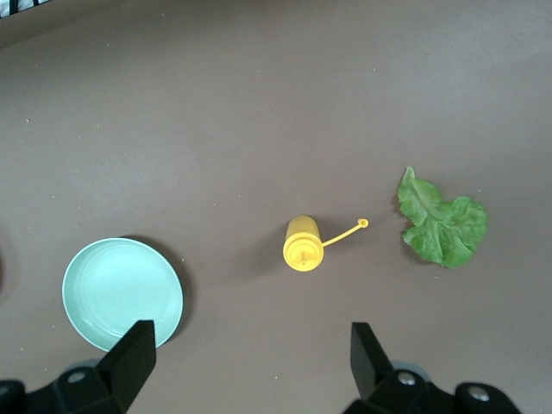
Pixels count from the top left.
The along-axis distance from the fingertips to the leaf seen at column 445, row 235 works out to 34 cm.
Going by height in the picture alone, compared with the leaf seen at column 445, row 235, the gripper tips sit lower.
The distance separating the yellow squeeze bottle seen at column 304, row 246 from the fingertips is 22 cm.
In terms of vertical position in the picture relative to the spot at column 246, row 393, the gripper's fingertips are further up.
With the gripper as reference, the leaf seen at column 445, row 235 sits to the right.
